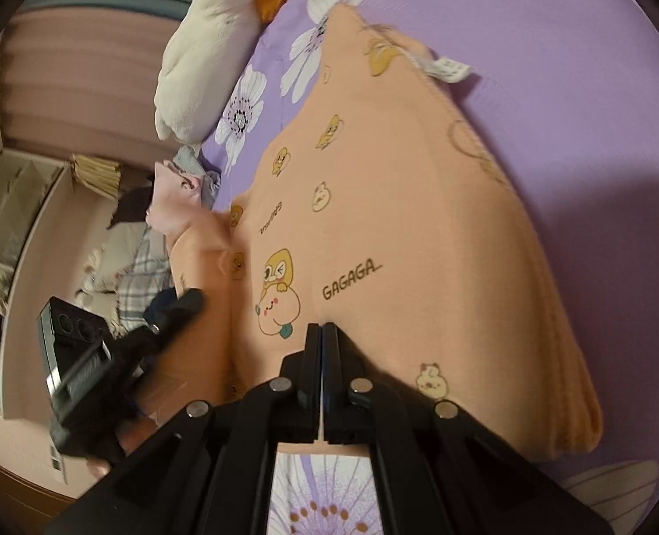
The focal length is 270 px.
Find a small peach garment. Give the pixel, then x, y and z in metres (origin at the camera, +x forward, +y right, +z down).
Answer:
(392,223), at (0.087, 0.021, -0.015)

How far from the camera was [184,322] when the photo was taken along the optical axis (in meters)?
0.140

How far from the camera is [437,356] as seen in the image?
6.8 centimetres

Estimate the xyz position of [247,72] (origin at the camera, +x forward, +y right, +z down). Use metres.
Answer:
(0.396, -0.156, -0.373)

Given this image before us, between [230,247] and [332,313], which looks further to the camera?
[230,247]

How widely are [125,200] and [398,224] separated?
70.83 inches

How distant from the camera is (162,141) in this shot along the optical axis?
124.1cm

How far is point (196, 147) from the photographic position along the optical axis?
1.997ft

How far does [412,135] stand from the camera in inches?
3.24

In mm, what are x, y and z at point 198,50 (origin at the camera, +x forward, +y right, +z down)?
(338, -248, -411)

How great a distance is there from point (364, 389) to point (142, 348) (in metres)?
0.122

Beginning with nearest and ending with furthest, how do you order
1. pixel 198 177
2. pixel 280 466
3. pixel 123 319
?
pixel 280 466
pixel 198 177
pixel 123 319

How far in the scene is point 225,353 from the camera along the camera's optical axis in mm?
158

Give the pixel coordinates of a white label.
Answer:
(449, 68)

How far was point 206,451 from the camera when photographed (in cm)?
4.8

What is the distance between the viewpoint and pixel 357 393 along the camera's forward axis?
0.068 metres

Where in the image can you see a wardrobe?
(16, 205)

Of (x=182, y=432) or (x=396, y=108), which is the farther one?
(x=396, y=108)

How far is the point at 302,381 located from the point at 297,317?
0.056 meters

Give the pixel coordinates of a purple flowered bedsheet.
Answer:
[568,109]

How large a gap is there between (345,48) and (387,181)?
0.086 m
